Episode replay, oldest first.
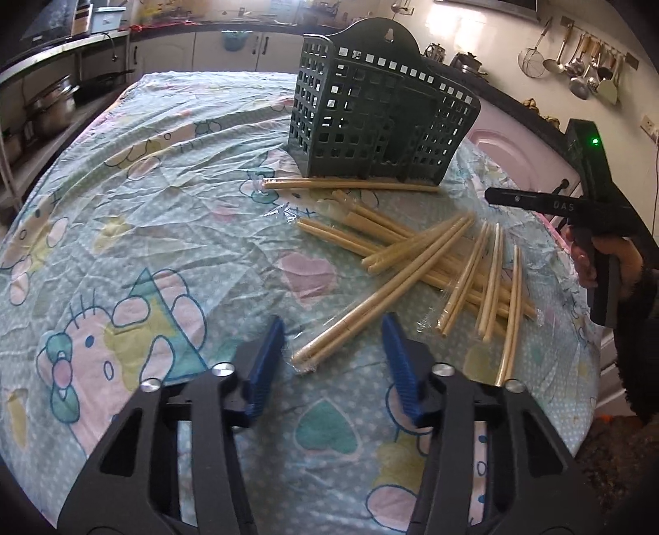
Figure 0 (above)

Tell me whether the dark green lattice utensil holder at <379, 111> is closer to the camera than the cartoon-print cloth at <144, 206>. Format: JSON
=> {"answer": false}
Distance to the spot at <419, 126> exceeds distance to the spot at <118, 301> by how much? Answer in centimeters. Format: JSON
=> {"answer_cm": 9.9}
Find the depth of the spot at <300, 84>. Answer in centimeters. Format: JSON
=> {"answer_cm": 18.0}
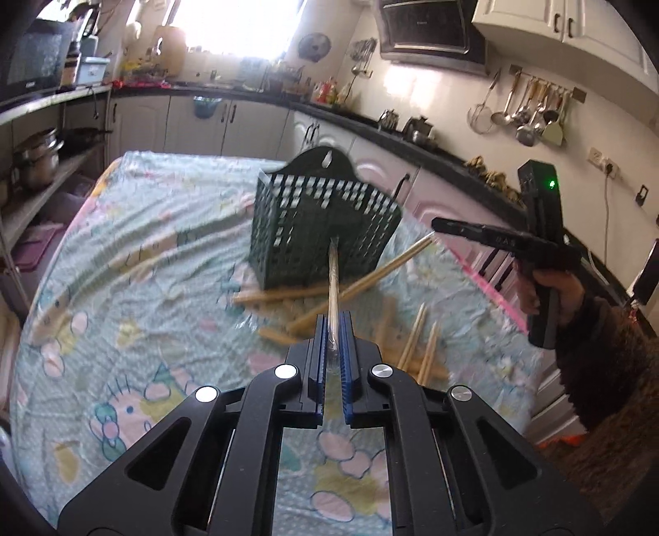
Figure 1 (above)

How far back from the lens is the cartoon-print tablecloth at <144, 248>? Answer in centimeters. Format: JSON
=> {"answer_cm": 26.4}
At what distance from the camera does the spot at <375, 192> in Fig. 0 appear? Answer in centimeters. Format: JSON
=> {"answer_cm": 21.8}
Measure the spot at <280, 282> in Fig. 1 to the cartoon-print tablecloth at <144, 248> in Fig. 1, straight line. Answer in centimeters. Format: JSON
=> {"answer_cm": 18.7}
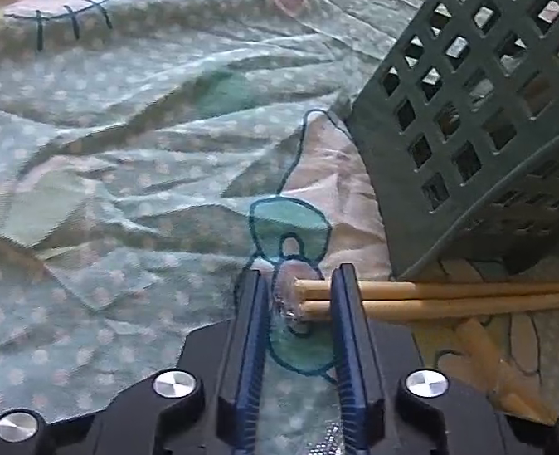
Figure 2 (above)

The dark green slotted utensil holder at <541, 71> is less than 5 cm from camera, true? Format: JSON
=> {"answer": false}
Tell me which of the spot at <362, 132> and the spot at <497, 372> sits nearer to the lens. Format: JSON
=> {"answer": "spot at <497, 372>"}
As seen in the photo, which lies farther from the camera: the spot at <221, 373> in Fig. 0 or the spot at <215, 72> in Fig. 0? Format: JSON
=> {"answer": "spot at <215, 72> in Fig. 0"}
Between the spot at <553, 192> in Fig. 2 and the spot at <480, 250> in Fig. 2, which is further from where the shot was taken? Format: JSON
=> {"answer": "spot at <480, 250> in Fig. 2"}
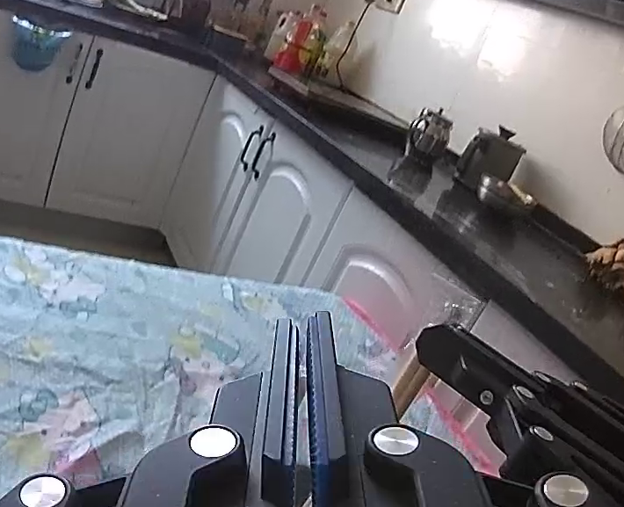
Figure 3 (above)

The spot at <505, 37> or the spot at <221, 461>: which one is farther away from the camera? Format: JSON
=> {"answer": "spot at <505, 37>"}
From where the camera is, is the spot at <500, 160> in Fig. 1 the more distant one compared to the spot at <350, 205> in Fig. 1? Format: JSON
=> {"answer": true}
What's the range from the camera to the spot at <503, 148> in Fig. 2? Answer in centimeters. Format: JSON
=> {"answer_cm": 11.6}
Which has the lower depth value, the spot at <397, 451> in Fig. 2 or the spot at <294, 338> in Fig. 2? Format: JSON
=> {"answer": "spot at <397, 451> in Fig. 2"}
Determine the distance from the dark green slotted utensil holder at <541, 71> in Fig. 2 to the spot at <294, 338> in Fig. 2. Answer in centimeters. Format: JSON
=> {"answer_cm": 8.7}
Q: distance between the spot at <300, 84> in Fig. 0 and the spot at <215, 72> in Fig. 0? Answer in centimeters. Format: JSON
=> {"answer_cm": 45.4}
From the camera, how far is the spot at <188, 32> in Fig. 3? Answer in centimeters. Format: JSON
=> {"answer_cm": 178.5}
